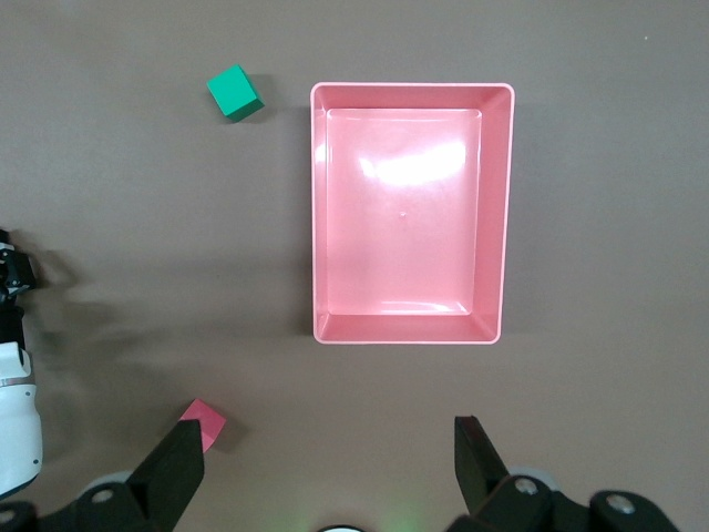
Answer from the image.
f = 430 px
The green cube near (237,99) vs the pink tray near (412,155): which is smaller in real life? Answer in JSON.
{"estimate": "green cube"}

The pink tray near (412,155) doesn't move. Which way, right or left, does the green cube near (237,99) need to travel in the image to reach it? Answer in JSON.
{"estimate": "right"}

